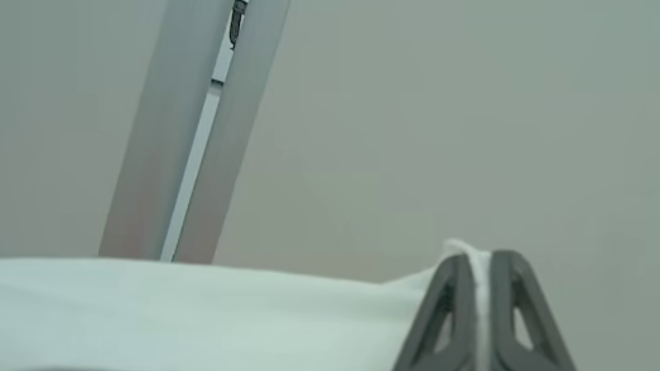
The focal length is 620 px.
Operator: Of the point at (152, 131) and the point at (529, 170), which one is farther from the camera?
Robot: My answer is the point at (152, 131).
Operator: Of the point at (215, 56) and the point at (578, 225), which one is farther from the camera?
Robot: My answer is the point at (215, 56).
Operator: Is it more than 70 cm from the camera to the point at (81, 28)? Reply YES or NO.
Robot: NO.
